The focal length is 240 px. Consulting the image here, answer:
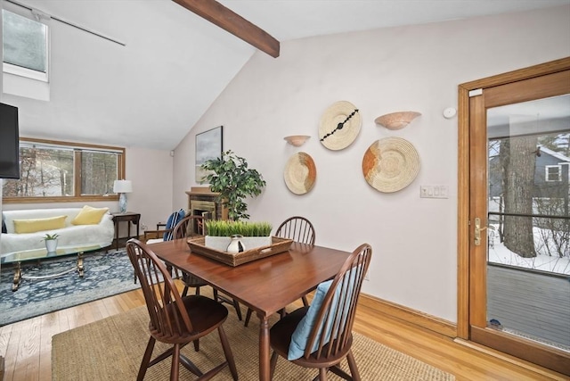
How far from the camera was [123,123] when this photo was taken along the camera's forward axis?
446 centimetres

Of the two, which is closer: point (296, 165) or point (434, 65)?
point (434, 65)

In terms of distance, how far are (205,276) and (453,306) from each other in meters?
1.98

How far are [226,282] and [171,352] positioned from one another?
0.68 meters

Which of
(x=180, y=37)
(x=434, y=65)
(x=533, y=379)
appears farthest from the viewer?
(x=180, y=37)

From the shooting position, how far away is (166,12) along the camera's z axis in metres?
2.83

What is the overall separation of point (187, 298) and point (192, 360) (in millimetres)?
446

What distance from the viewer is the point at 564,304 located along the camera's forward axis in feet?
5.28

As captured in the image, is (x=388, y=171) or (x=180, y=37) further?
(x=180, y=37)

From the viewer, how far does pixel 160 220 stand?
578 cm

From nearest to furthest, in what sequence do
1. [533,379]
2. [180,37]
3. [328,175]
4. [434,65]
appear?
[533,379]
[434,65]
[328,175]
[180,37]

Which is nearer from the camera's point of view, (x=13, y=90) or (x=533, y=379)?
(x=533, y=379)

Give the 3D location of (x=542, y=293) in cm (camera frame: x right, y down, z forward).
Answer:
(184, 73, 169)

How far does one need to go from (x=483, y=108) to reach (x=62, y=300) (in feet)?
14.3

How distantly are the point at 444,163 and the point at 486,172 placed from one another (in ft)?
0.93

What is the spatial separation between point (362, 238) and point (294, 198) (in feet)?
3.28

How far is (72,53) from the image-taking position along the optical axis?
3.07m

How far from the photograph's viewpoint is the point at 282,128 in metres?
3.21

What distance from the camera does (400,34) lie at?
2.18 m

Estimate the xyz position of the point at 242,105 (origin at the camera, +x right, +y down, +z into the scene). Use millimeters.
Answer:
(-694, -1388, 3873)

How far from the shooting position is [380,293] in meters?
2.32

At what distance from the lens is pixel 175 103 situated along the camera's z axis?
14.2 feet

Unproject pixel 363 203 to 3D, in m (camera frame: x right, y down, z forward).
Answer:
(0.81, 0.14, 2.42)
